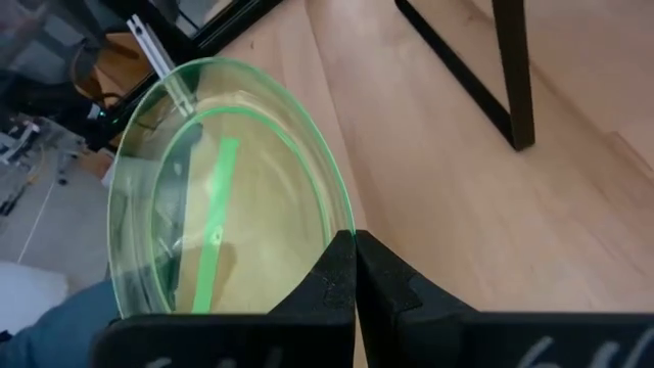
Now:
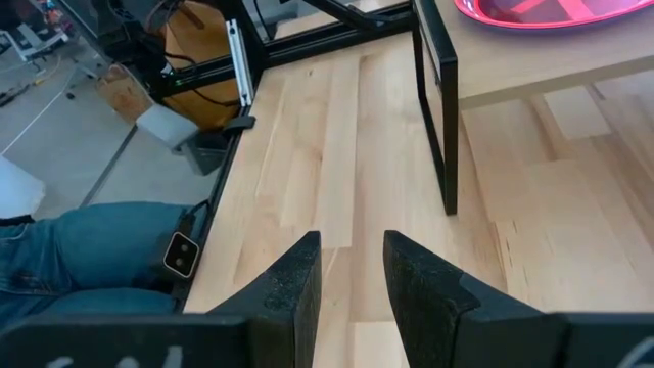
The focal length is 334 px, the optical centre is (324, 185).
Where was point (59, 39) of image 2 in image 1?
[31, 131]
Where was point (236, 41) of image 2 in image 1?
[148, 41]
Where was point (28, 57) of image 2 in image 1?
[9, 159]
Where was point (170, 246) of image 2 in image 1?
hidden
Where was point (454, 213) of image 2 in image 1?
[530, 143]
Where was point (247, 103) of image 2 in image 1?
[189, 112]
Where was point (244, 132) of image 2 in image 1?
[193, 148]
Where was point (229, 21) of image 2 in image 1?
[130, 20]
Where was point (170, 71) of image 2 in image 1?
[99, 112]
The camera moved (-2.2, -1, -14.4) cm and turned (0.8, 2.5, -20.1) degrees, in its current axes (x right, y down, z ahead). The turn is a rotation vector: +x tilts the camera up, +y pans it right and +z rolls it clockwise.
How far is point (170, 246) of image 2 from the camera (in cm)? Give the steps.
Same point in image 1: hidden, so can't triangulate
Depth ≈ 37.4 cm
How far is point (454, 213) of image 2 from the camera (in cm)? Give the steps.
Same point in image 1: (530, 143)
Lens distortion: small
Corrected for the turn = (530, 143) rotated by (-0.8, -2.5, 20.1) degrees = (512, 218)
Disparity in x = 512 - 454 = 58 px
Pixels from centre = 512 - 324 = 188 px
Depth = (focal length × move right - pixels from centre × move ahead) / disparity = (334 × (-2.2) - 188 × (-14.4)) / 58 = (-734.8 - (-2707.2)) / 58 = 1972.4 / 58 = 34.0 cm
